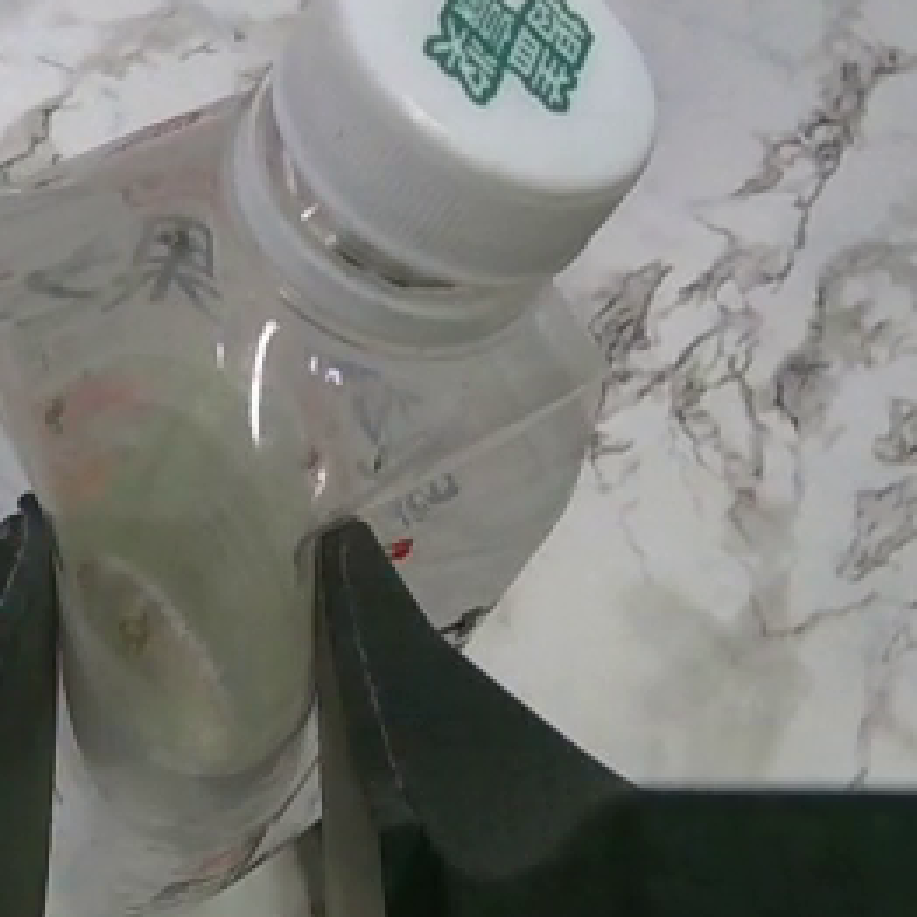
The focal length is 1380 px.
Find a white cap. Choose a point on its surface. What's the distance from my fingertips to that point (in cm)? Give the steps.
Where the fingertips would meet: at (194, 551), depth ≈ 14.9 cm
White cap: at (467, 99), depth ≈ 10.2 cm
Forward = object depth − fingertip depth = 10.2 − 14.9 = -4.7 cm
Right of the fingertips ≈ 2.2 cm
Down from the fingertips ≈ -4.0 cm
Distance = √(forward² + right² + down²) = √((-4.7)² + 2.2² + (-4.0)²) = 6.6 cm
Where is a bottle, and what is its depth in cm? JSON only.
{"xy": [264, 323], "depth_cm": 13.1}
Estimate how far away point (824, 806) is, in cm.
3.4
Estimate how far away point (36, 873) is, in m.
0.113
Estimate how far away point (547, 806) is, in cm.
7.4
